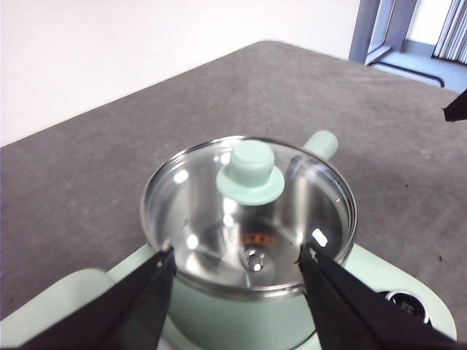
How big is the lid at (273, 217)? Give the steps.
Real span ≈ 15.4 cm
Endpoints: (141, 217), (355, 217)
Span in pixels = 355 - 141 = 214 px
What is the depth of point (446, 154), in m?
0.539
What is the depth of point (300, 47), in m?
0.901
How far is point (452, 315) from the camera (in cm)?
33.2
